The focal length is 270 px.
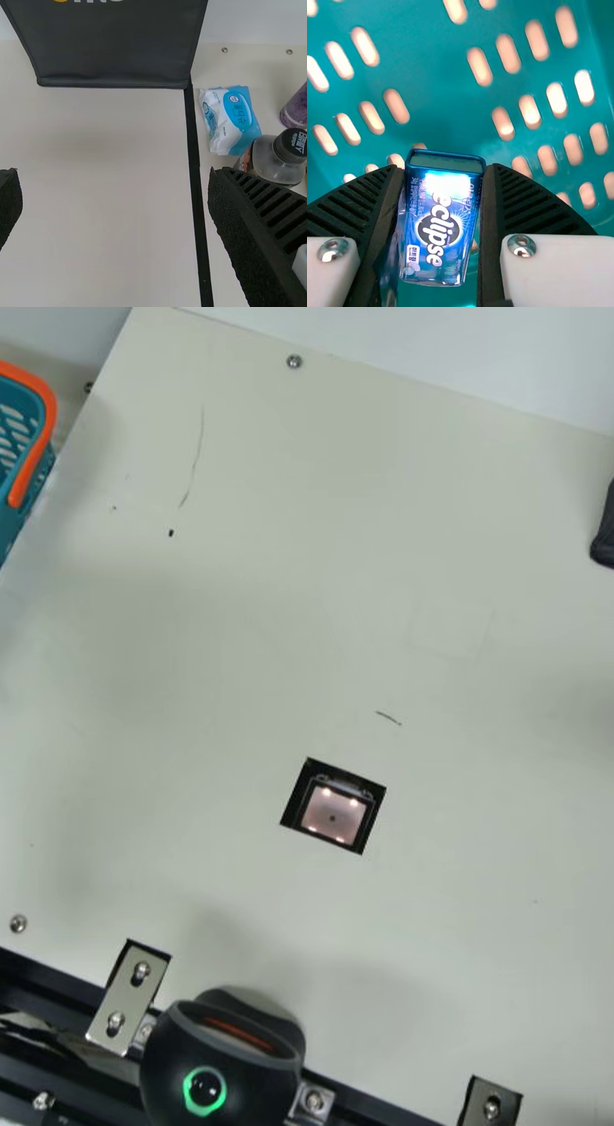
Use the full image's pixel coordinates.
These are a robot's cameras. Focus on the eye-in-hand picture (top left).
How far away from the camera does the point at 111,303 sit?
1.222ft

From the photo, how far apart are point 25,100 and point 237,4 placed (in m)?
0.446

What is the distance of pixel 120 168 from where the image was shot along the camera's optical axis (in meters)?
0.463

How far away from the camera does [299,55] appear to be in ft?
2.025

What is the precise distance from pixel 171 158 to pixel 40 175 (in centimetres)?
22.5

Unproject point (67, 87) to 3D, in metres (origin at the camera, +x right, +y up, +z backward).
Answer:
(-0.168, 0.130, -0.526)

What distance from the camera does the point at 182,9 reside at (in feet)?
1.313

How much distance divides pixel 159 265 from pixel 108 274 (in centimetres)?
7.6

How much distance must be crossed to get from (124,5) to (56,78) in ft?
0.671

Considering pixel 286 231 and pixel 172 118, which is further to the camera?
pixel 172 118

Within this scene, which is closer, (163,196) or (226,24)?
(163,196)

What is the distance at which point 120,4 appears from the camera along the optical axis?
0.387 metres

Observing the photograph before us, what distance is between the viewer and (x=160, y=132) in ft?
1.641

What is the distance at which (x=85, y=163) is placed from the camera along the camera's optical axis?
1.515ft

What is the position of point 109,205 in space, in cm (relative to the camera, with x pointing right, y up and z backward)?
(-7.1, -8.4, -43.3)

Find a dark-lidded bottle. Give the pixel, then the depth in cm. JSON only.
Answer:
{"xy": [276, 159], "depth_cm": 34.6}

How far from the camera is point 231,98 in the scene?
1.593 feet

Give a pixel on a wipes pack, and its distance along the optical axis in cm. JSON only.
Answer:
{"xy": [231, 119], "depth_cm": 46.3}

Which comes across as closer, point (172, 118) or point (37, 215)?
point (37, 215)
